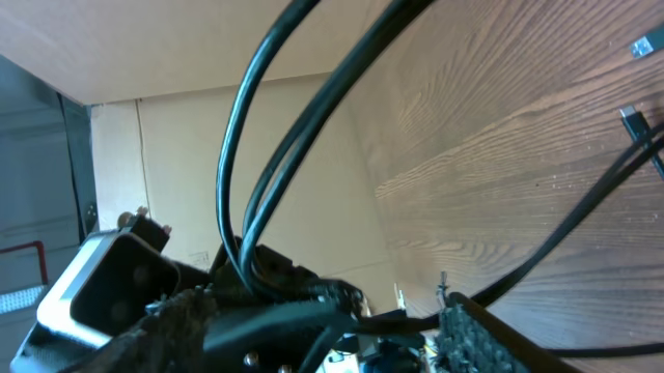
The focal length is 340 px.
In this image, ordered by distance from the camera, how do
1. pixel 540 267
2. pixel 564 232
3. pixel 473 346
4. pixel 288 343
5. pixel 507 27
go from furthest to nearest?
pixel 540 267
pixel 507 27
pixel 564 232
pixel 288 343
pixel 473 346

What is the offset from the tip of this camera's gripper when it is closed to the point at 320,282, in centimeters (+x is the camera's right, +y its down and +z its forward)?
(-0.4, 0.9, 5.6)

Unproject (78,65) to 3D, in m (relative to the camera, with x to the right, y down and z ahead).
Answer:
(-0.578, -0.274, 0.768)

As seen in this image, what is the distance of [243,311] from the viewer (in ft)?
0.522

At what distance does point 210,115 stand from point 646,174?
3.312 ft

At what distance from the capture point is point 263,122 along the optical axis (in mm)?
1052

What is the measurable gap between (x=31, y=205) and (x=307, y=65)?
3.139 m

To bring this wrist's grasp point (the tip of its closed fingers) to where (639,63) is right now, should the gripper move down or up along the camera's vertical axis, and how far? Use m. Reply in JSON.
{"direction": "up", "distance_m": 0.129}

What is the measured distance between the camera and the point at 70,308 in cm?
13.1

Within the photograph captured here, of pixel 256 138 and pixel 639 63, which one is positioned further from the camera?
pixel 256 138

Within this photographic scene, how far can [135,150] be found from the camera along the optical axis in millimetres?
1012

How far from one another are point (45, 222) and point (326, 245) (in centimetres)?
300.7

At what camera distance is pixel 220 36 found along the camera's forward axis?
2.490ft

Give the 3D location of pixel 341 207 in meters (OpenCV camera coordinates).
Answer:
(0.040, 0.073, 1.072)

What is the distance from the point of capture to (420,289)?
2.786 ft

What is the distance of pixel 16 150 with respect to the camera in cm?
284.8

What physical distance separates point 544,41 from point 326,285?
345 millimetres

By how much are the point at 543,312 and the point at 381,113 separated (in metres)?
0.541

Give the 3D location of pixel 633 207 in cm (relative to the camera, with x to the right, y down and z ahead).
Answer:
(26.4, 2.0, 29.0)

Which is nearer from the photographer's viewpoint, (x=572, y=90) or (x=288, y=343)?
(x=288, y=343)

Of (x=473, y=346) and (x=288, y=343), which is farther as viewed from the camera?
(x=288, y=343)

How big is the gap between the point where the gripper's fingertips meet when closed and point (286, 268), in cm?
14.0

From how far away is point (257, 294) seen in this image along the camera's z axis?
0.166 metres

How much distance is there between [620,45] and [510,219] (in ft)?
0.784

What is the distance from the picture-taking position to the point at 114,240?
15.0 cm

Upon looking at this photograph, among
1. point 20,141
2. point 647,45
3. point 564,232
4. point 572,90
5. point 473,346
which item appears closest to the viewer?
point 473,346

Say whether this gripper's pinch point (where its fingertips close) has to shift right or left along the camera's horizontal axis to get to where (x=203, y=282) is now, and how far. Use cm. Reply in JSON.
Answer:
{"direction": "left", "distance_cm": 7.1}
